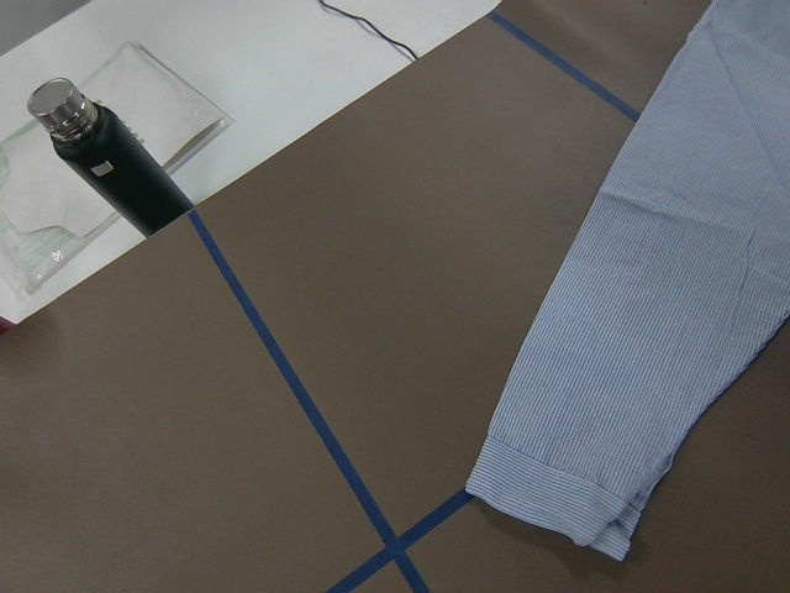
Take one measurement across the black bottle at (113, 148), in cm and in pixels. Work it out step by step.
Real size ≈ 6.7 cm
Endpoints: (84, 178), (130, 132)
Size in the image = √((130 − 84)² + (178 − 132)²) = 65 px
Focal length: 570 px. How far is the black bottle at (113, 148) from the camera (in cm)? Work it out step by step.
Depth = focal length × real size / size in the image = 570 × 6.7 / 65 = 58.8 cm
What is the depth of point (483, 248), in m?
0.517
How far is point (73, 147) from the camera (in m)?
0.565
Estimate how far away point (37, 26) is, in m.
0.997
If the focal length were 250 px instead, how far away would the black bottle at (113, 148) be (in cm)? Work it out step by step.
Depth = focal length × real size / size in the image = 250 × 6.7 / 65 = 25.8 cm
